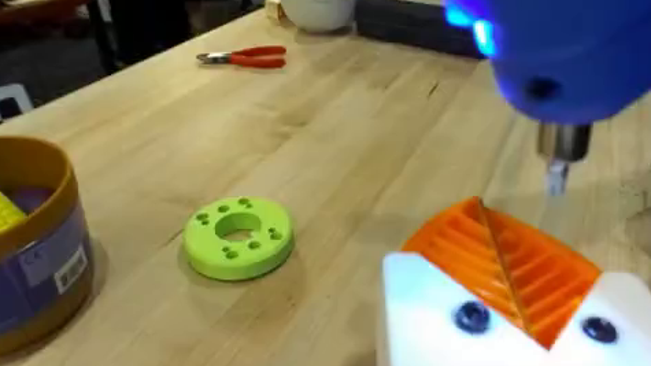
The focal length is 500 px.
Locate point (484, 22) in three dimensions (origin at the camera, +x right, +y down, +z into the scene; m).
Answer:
(0.029, -0.029, 0.088)

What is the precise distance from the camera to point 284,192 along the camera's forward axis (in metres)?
0.490

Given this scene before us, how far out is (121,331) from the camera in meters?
0.358

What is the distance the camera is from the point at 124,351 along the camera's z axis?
343mm

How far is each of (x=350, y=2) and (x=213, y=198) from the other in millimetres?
498

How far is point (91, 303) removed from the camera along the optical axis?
379 mm

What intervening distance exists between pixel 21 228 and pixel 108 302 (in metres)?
0.101

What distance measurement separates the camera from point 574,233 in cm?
43.1

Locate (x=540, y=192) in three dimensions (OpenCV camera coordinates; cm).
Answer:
(21.4, 0.9, 48.3)

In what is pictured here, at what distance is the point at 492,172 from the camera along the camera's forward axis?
0.514 m

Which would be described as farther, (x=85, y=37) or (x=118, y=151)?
(x=85, y=37)

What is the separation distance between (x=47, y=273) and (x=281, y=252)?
15.8 cm

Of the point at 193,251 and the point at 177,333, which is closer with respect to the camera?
the point at 177,333

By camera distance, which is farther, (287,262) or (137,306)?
(287,262)

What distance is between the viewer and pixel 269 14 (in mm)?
932

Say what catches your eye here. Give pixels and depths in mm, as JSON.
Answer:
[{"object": "bucket", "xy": [0, 292], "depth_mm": 310}]

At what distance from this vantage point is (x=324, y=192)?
489 mm

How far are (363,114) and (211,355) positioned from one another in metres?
0.373
